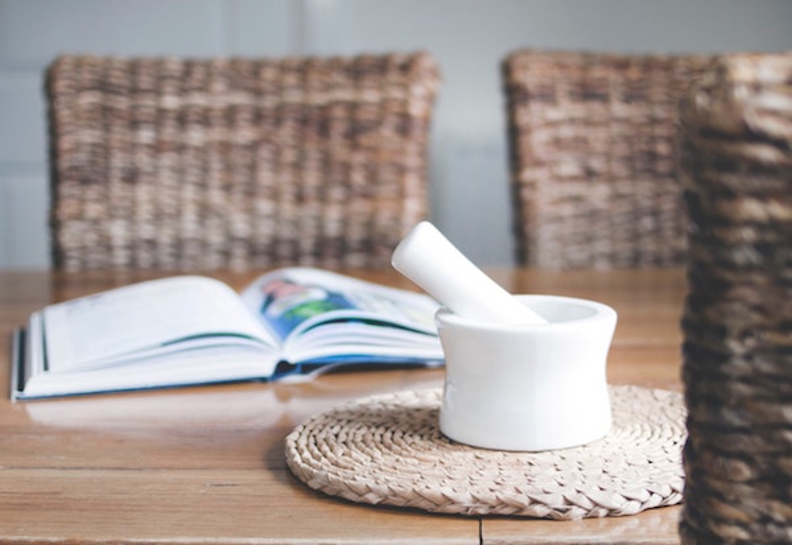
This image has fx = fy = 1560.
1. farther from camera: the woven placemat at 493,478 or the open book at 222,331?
the open book
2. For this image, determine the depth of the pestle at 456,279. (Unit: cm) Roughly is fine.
114 centimeters
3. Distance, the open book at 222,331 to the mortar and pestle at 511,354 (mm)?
364 millimeters
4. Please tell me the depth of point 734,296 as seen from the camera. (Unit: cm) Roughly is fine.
78 centimeters
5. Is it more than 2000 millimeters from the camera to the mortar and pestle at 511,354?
no
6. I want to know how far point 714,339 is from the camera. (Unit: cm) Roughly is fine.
79 centimeters
